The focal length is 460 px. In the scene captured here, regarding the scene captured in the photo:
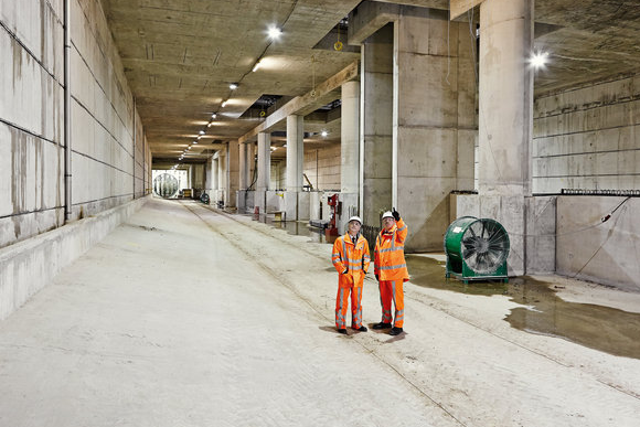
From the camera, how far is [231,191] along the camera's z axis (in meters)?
49.4

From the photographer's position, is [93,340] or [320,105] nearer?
[93,340]

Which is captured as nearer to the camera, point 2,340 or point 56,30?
point 2,340

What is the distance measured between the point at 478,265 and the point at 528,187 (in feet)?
8.95

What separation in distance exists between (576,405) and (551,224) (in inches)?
318

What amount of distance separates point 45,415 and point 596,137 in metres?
24.2

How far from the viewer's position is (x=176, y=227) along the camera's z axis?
726 inches

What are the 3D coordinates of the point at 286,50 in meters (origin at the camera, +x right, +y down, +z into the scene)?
(-1.31, -6.38, 17.99)

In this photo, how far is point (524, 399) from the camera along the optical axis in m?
4.51

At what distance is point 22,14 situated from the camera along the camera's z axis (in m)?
5.41

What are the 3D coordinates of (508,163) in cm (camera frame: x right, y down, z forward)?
(472, -125, 1148)

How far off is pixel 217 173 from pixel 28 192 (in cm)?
6069

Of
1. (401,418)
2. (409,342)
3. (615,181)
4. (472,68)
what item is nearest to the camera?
(401,418)

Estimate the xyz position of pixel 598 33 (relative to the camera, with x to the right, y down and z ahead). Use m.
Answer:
(9.62, -6.21, 15.75)

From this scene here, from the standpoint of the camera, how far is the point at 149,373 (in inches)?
170

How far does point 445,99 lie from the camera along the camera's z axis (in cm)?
1544

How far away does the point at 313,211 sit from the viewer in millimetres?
28883

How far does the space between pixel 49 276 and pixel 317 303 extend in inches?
166

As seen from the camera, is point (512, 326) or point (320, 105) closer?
point (512, 326)

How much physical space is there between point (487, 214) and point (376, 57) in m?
8.42

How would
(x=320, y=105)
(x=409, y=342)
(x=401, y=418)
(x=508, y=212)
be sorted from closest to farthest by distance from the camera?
(x=401, y=418)
(x=409, y=342)
(x=508, y=212)
(x=320, y=105)

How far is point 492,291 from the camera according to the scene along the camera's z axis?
31.3 feet

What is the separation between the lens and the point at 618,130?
20554 millimetres
